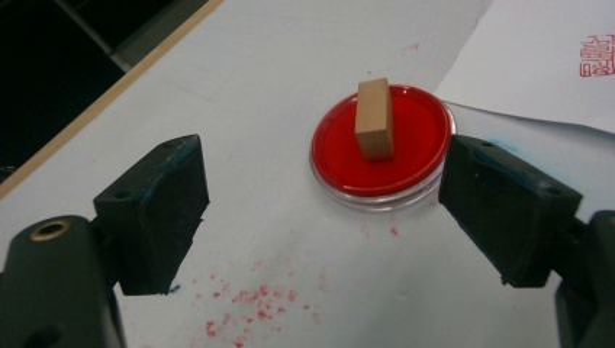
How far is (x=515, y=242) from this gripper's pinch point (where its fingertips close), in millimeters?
60

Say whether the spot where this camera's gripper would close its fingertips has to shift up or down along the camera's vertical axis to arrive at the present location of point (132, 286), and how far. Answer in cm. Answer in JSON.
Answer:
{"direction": "down", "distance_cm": 3.1}

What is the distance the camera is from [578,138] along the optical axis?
14.6 cm

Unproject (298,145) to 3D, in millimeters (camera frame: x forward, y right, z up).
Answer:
(212, -7, 19)

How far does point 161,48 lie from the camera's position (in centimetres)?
46.2

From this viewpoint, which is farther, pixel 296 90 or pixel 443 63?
pixel 296 90

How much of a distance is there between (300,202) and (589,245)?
0.447ft

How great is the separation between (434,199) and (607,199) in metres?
0.066

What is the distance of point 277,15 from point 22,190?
1.069 ft

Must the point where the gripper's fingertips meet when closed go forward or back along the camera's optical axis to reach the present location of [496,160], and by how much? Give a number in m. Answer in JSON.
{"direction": "back", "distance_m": 0.024}

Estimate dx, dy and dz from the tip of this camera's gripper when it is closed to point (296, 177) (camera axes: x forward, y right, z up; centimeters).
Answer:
(8.9, -1.2, -0.7)

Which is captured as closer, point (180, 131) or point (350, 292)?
point (350, 292)

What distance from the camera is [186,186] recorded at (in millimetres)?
90

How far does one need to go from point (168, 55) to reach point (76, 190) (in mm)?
193

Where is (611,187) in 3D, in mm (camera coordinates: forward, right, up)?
(130, 126, -6)

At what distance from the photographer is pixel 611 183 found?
13.1 centimetres

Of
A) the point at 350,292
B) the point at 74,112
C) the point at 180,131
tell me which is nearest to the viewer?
the point at 350,292

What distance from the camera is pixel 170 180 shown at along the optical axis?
0.267 feet

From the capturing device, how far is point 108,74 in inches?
56.97

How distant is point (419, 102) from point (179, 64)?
0.291m

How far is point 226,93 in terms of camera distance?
0.284 metres

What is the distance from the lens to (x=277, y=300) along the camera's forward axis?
0.155 m

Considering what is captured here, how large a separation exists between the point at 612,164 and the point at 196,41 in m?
0.391

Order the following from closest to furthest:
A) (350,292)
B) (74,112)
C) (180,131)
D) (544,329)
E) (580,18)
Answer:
(544,329)
(350,292)
(580,18)
(180,131)
(74,112)

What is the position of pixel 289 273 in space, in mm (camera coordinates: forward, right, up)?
(161, -9, -51)

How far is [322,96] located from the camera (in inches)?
9.11
